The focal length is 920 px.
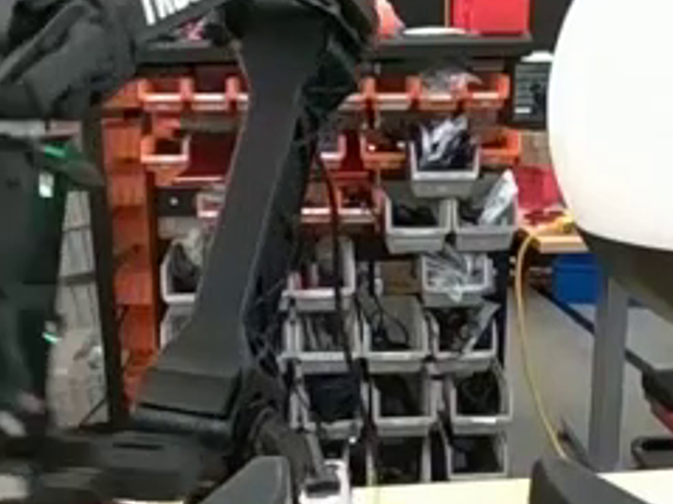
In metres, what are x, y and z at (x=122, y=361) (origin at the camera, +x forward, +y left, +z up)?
(2.505, 0.597, -0.308)

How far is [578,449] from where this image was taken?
2.64 m

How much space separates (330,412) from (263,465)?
2095 millimetres

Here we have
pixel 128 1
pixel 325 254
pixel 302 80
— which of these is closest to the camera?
pixel 128 1

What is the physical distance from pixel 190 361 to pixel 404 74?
165.9 cm

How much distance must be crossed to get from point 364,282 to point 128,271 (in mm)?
672

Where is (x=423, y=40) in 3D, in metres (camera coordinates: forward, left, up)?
(2.050, -0.191, 0.459)

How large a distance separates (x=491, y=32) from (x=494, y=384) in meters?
0.82

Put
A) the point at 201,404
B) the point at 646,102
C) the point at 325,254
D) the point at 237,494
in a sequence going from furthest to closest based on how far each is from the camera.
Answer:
the point at 325,254, the point at 201,404, the point at 646,102, the point at 237,494

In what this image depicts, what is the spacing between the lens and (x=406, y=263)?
216.0cm

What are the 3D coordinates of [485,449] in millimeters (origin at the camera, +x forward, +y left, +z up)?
(2231, -370, -491)

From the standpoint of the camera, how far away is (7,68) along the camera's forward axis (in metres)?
0.34

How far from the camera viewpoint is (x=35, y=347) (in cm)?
35.5

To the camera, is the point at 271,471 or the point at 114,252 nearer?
the point at 271,471

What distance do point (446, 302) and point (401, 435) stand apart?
34.2 centimetres

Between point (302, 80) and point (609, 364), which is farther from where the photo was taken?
point (609, 364)

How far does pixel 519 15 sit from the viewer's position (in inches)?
81.82

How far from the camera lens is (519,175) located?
225.7cm

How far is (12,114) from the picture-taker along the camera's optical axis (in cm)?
34.5

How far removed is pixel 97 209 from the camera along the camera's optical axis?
2430 mm

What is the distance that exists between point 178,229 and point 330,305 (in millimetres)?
460

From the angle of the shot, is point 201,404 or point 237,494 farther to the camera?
point 201,404

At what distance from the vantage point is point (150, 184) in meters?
2.31
